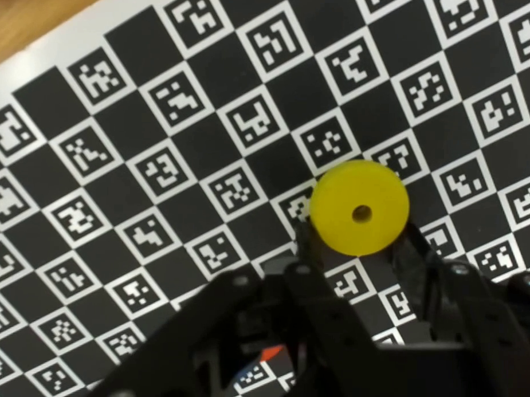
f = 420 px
From the yellow circle at pixel (359,201) to the black-and-white checker board at pixel (120,164) it is 9.0 cm.
Width-wise, the yellow circle comes in at 3.4 cm.
As far as I can tell, the yellow circle is 14.9 cm from the camera.
